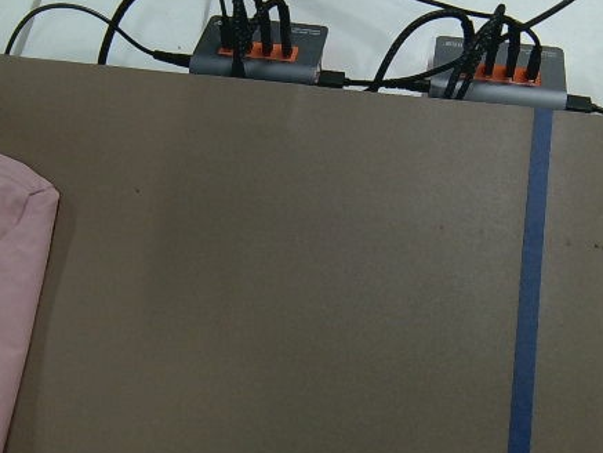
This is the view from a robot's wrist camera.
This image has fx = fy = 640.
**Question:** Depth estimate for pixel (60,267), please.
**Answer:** 34.7 centimeters

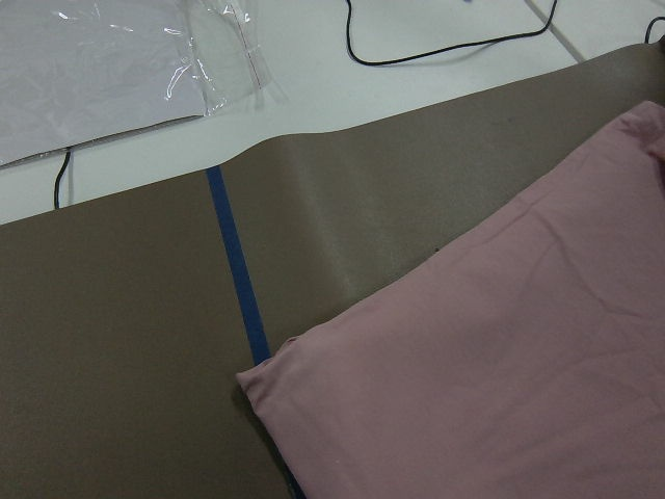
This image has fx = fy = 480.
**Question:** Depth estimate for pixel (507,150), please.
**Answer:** 33.9 centimeters

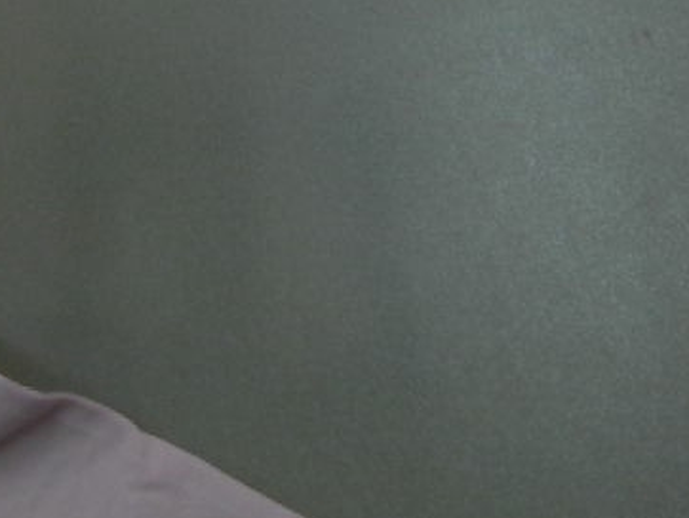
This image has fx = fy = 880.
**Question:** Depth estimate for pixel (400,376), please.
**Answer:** 18.8 centimeters

